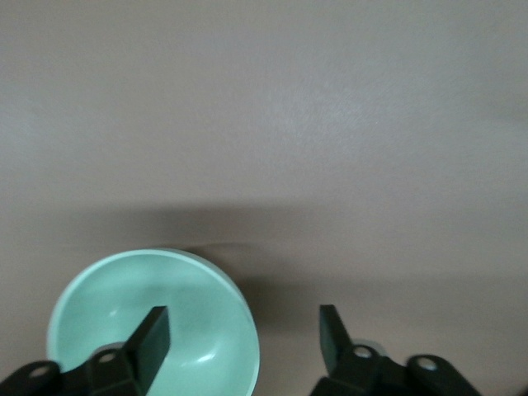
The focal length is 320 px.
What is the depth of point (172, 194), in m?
0.240
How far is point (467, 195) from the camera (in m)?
0.233
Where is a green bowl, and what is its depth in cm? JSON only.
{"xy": [211, 359], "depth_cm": 24.1}
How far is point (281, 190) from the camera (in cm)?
23.7
